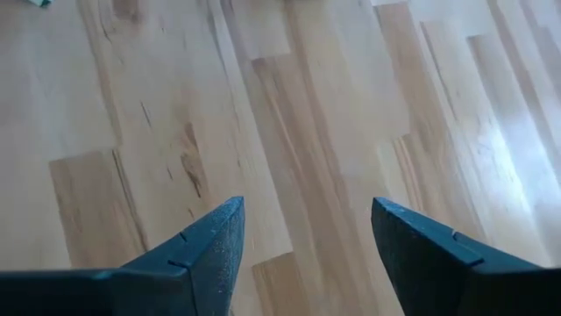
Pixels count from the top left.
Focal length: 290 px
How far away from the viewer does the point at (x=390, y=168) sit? 9.0in
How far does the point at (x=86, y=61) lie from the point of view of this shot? 7.3in
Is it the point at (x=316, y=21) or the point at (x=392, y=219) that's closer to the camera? the point at (x=392, y=219)
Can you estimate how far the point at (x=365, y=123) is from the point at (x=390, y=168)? 1.7in
